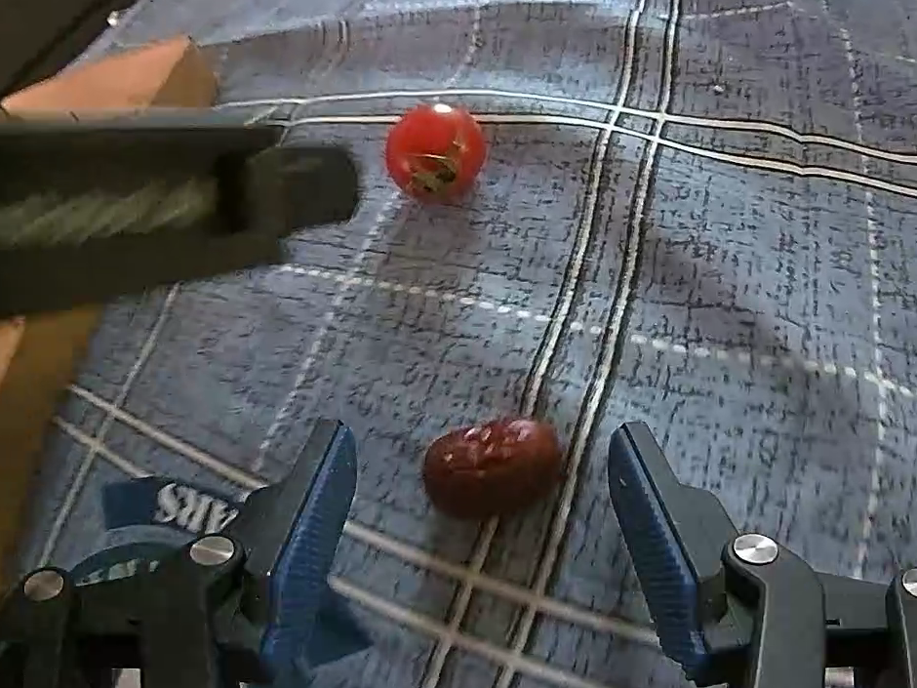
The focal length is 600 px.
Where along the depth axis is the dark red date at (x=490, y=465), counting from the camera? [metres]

0.126 metres

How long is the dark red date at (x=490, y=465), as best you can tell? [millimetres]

33 millimetres

